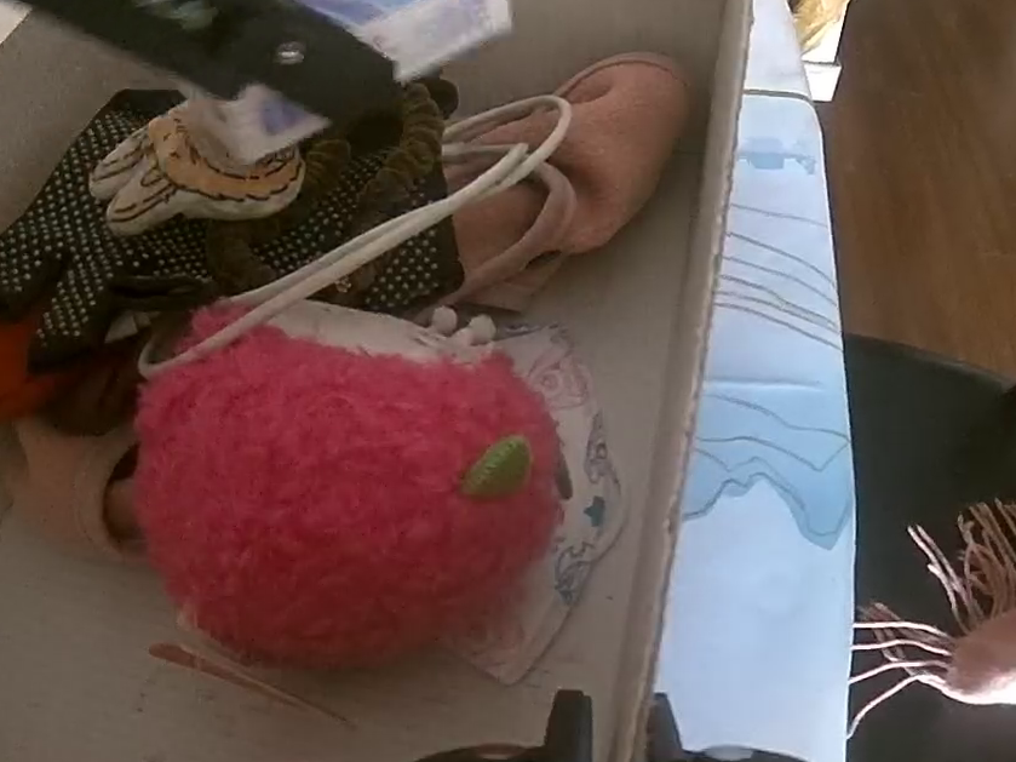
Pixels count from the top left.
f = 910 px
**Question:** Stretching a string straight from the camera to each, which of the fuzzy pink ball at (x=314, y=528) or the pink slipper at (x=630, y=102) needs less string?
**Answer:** the fuzzy pink ball

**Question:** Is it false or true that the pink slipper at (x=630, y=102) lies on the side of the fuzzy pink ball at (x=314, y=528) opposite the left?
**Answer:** true

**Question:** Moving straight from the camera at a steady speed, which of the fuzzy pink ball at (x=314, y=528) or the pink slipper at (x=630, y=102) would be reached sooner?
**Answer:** the fuzzy pink ball

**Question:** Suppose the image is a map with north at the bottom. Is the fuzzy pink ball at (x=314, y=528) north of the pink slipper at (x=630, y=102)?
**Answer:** yes

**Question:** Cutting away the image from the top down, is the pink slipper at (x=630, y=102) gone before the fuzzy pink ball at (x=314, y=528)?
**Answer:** yes

